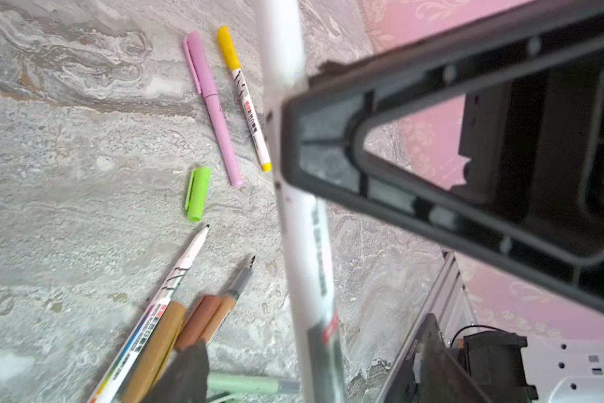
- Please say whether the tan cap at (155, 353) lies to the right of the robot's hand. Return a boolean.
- False
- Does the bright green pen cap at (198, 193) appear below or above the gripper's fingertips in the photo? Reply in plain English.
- In the photo, the bright green pen cap at (198, 193) is above the gripper's fingertips.
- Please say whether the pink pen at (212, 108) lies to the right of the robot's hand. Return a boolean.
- False
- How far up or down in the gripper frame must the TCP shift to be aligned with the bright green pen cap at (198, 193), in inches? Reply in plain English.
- You'd move 2.3 in down.
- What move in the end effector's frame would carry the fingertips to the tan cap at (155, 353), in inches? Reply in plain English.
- You'd move 3.9 in left, 4.4 in down and 3.3 in forward.
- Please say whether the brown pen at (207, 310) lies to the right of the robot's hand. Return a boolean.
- False
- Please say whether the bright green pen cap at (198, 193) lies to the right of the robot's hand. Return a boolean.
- False
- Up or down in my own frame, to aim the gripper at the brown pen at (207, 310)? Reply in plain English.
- It's down in the gripper's frame.
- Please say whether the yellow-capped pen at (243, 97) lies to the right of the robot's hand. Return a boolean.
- False
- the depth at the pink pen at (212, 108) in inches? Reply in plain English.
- About 12.4 in.
